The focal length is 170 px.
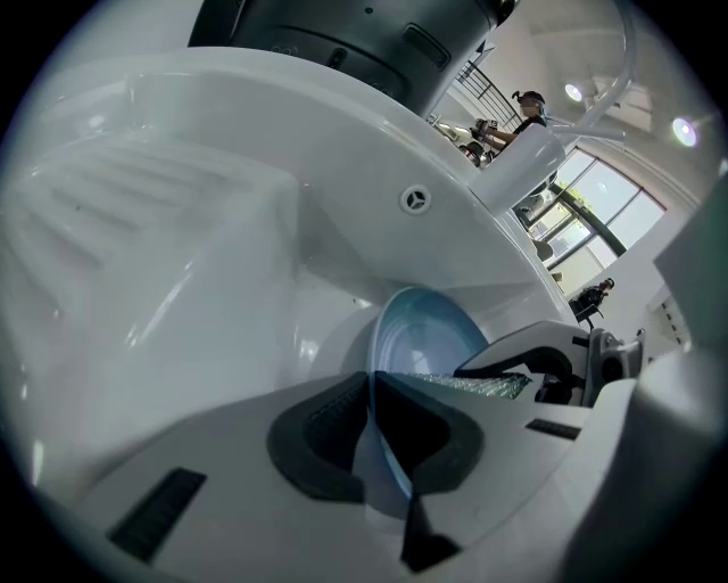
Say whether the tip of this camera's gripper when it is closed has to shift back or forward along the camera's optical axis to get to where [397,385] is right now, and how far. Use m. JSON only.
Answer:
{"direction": "back", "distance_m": 0.025}

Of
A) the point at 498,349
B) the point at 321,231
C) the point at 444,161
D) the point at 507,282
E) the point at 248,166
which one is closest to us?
the point at 248,166

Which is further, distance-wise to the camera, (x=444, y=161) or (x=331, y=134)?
(x=444, y=161)

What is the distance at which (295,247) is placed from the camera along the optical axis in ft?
0.475

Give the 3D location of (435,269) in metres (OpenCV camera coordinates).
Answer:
(0.081, -0.023, 0.201)

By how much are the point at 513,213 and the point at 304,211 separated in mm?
346

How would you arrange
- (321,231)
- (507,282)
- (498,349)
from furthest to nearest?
(507,282), (321,231), (498,349)

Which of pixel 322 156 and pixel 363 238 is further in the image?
pixel 363 238

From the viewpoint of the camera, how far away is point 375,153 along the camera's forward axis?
0.113 m

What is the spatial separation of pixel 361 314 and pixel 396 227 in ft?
0.327

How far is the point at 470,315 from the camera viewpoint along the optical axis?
272 millimetres

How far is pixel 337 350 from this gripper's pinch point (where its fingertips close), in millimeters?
60

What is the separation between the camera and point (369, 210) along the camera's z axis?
14.5cm

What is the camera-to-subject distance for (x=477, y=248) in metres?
0.184

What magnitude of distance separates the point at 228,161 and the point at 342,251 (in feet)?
0.408

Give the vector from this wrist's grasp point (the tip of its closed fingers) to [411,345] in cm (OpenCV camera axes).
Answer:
(3.9, 1.0, 6.9)

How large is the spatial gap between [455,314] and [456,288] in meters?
0.040

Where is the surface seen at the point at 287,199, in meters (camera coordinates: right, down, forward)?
(-0.060, -0.065, 0.111)

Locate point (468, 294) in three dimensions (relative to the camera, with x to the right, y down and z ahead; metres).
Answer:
(0.150, 0.010, 0.237)

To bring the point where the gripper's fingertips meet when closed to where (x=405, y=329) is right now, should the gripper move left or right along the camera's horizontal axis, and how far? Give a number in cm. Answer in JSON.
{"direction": "right", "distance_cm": 3.2}

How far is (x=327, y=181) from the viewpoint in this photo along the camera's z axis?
0.123 meters

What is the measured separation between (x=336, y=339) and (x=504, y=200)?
0.775ft

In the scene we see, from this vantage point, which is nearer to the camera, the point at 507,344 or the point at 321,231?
the point at 507,344

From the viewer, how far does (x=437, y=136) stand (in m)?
0.161

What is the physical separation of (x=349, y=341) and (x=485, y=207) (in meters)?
0.207

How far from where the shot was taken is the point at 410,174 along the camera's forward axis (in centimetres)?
12.7

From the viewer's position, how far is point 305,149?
10.4cm
